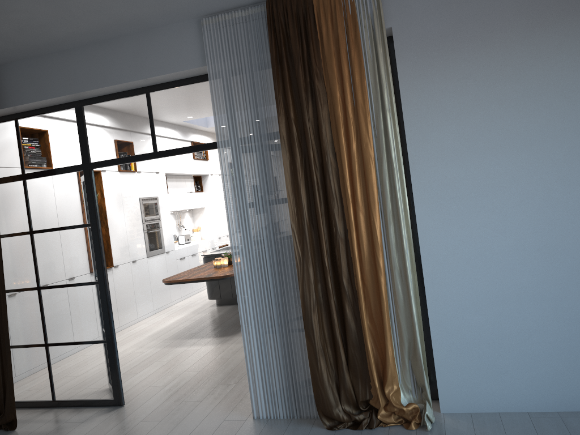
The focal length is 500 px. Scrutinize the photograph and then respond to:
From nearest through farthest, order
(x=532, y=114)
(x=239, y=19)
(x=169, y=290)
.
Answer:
(x=532, y=114) → (x=239, y=19) → (x=169, y=290)

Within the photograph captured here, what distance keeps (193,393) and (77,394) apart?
105cm

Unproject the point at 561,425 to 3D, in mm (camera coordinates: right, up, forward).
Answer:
(1685, -1376, 3122)

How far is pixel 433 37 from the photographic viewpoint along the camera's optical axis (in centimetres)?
340

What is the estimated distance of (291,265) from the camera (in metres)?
3.70

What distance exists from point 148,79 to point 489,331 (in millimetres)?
3151

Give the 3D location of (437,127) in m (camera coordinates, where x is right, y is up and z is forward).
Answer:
(1.01, 0.53, 3.42)

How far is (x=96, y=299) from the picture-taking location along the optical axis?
4431 millimetres

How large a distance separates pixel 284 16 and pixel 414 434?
2.96 metres

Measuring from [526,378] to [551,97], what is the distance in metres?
1.86

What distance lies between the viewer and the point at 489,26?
3.31m

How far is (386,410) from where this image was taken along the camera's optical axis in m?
3.43

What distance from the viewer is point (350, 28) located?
3.48 metres

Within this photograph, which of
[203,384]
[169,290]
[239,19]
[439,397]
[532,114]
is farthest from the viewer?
[169,290]

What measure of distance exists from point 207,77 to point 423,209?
2.01 meters

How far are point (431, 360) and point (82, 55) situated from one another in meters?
3.65

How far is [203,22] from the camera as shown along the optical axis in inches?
149

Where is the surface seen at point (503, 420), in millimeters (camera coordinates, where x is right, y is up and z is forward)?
(1396, -1411, 3278)

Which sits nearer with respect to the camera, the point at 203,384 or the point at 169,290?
the point at 203,384

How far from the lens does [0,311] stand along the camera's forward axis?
429 cm

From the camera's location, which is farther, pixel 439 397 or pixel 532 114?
pixel 439 397

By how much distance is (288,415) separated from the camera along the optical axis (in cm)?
372
